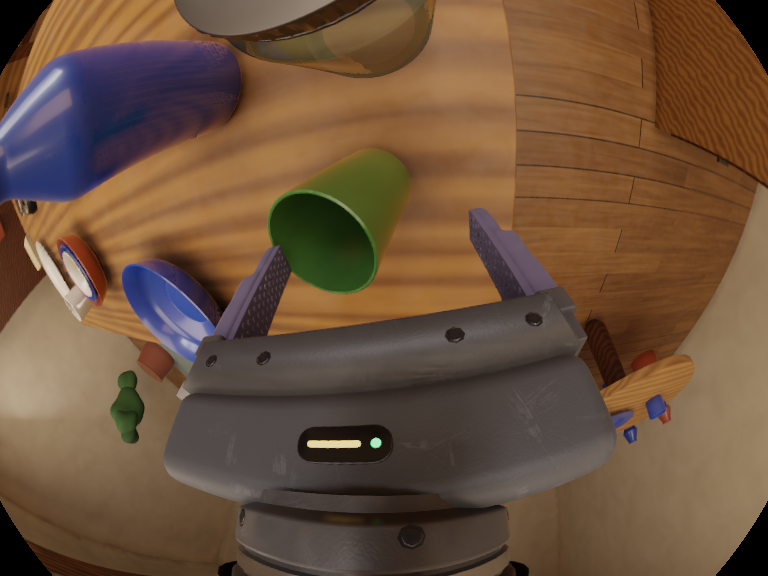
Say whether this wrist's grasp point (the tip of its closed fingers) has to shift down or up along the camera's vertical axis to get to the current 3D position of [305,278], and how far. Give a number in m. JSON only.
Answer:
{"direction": "down", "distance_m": 0.021}

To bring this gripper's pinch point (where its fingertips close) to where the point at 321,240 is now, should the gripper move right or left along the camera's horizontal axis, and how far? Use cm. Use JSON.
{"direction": "left", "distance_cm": 3.9}

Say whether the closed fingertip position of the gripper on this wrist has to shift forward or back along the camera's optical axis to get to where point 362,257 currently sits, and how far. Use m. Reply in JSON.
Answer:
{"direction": "forward", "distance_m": 0.029}

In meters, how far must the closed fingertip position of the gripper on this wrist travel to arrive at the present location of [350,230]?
0.057

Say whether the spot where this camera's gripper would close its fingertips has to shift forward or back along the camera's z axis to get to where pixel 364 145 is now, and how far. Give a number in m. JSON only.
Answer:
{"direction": "forward", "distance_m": 0.034}

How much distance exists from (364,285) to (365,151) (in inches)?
3.81

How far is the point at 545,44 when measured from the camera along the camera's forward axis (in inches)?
19.05

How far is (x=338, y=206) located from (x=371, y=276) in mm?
90

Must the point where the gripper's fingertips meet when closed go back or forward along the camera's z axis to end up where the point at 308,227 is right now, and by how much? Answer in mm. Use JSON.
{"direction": "forward", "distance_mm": 26}

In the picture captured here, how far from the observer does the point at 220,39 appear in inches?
4.71

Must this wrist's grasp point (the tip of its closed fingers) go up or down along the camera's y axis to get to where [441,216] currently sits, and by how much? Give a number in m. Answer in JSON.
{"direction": "up", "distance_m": 0.033}

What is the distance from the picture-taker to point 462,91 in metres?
0.147

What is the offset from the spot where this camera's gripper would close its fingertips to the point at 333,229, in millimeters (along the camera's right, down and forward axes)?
(-32, -16, 43)

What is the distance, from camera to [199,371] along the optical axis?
65 millimetres

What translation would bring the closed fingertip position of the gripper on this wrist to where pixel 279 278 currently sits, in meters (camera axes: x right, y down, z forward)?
(-0.054, 0.022, -0.007)

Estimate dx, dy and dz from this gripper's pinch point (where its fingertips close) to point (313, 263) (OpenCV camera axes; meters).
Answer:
(-0.041, 0.011, 0.022)

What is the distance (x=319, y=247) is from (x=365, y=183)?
0.212 ft

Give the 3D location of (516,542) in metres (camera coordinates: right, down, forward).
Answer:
(2.286, 4.391, 2.619)

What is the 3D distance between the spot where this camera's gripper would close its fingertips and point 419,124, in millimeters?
100

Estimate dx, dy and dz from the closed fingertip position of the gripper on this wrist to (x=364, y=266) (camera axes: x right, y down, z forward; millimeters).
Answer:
(-7, 14, 19)
